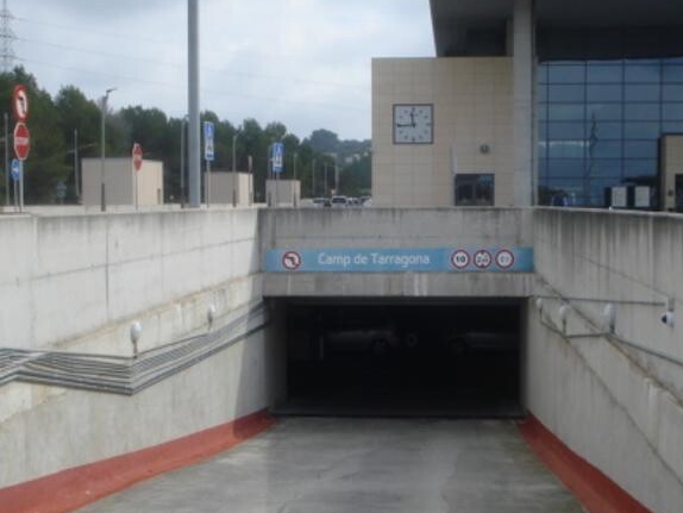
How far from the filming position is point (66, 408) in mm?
14075

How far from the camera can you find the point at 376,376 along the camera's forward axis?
134ft

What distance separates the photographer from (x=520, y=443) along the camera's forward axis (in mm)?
24218

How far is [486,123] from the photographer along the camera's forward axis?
43.1 m

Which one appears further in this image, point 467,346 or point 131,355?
point 467,346

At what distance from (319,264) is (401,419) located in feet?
13.5

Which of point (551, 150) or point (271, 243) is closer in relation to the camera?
point (271, 243)

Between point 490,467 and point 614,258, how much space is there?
5.45m

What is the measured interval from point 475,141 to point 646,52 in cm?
686

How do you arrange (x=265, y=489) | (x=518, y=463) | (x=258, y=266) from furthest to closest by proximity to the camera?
(x=258, y=266)
(x=518, y=463)
(x=265, y=489)

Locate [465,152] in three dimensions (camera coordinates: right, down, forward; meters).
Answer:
(4.25, -3.53, 43.28)

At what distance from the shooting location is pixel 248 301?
2634cm

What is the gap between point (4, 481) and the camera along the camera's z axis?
1245 centimetres

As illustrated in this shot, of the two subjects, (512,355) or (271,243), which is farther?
(512,355)

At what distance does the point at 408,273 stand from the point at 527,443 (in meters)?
5.87

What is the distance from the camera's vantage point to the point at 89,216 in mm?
15914

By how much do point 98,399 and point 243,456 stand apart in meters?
5.87

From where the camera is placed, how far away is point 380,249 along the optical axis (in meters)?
28.9

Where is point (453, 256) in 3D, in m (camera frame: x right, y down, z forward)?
(2.54, 0.00, 28.58)

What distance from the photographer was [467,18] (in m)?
44.4

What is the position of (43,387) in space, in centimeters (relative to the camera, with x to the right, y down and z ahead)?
(-319, 140, 1359)

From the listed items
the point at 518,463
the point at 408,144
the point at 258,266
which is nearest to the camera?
the point at 518,463

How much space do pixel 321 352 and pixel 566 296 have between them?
25.9 m
